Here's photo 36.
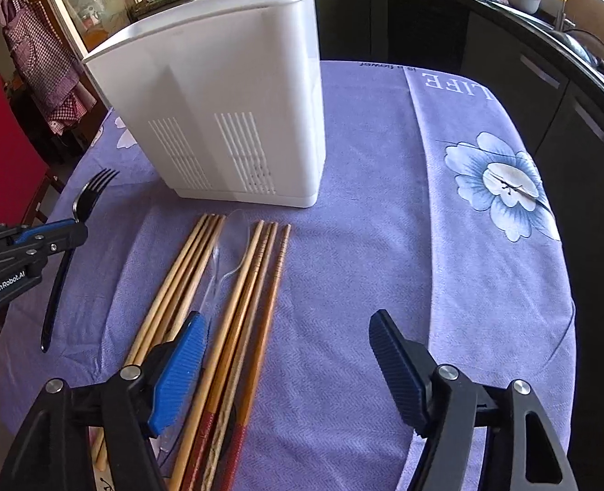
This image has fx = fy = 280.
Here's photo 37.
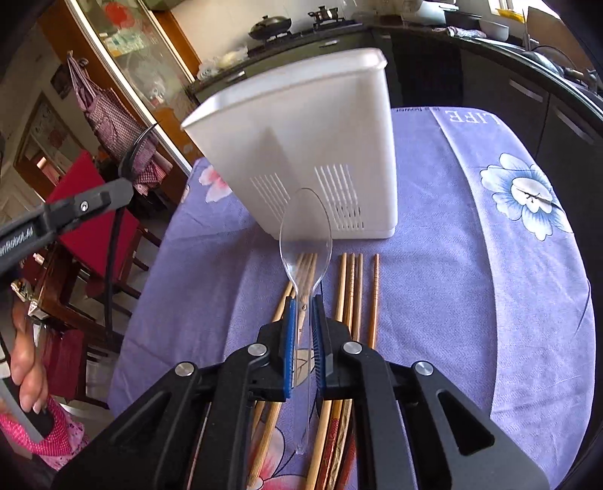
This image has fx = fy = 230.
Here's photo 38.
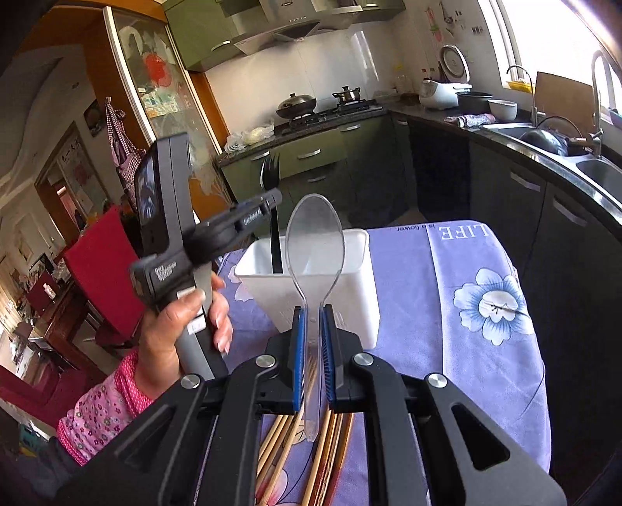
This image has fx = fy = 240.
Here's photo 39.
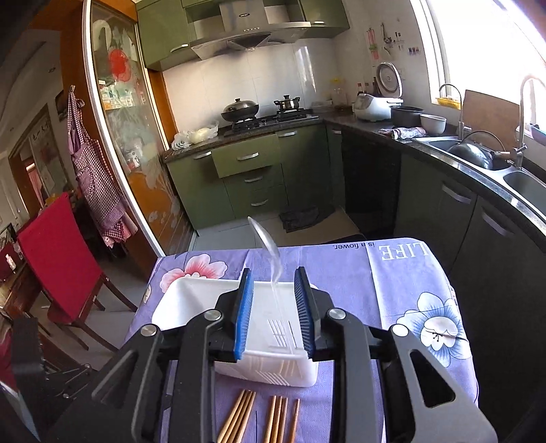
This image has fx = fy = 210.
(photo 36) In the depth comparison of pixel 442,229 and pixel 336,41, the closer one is pixel 442,229.
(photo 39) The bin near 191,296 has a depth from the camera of 7.5in.
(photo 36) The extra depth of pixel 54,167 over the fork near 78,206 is 56.4in.
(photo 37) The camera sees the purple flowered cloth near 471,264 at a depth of 6.5in.
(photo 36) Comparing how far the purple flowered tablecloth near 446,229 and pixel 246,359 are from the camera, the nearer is pixel 246,359.
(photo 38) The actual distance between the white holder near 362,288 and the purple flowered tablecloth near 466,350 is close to 7.2in.
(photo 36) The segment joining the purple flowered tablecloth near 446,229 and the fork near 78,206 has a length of 11.5in.
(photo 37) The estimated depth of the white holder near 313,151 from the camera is 5.4in.
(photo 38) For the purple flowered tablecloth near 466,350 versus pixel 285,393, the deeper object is the purple flowered tablecloth near 466,350.
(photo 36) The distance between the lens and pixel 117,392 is 2.3in.
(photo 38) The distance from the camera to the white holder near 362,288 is 8.6in.
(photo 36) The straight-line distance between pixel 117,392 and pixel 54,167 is 103.6in.
